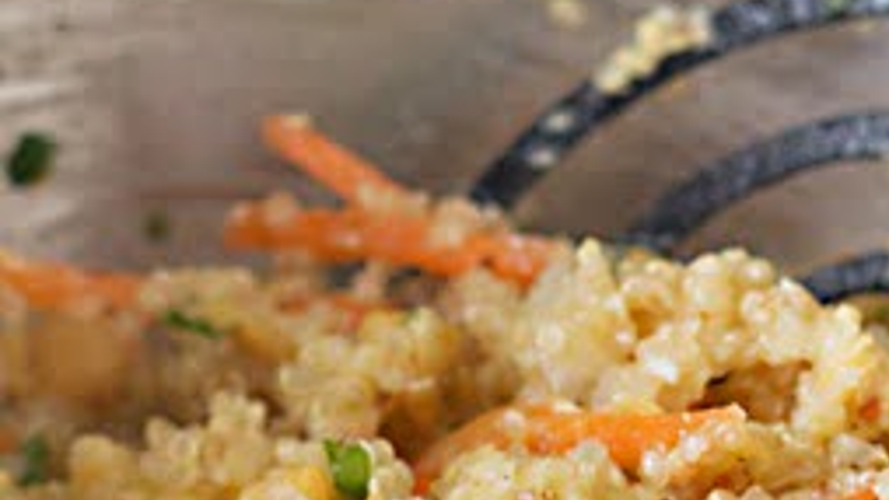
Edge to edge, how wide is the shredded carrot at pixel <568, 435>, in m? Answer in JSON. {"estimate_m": 0.003}
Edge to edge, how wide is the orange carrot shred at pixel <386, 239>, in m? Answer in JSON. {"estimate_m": 0.005}
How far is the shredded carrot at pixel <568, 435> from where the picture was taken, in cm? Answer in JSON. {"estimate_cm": 31.6}
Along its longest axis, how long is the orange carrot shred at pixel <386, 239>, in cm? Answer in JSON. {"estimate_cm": 2.9}
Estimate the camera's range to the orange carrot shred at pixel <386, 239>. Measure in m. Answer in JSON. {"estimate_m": 0.356}
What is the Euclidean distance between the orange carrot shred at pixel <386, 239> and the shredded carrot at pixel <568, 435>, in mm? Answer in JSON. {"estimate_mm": 48}
